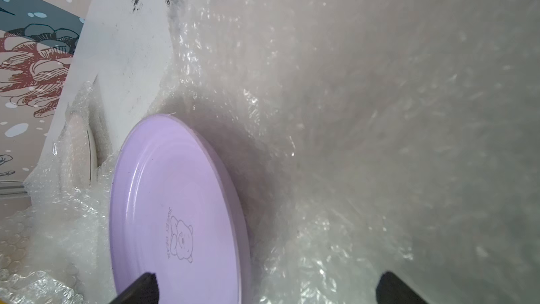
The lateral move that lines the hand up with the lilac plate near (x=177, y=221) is 8.5 cm to the left.
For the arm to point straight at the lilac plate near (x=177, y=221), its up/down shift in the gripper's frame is 5.5 cm down.
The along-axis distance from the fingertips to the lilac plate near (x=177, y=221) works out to 9.7 cm.
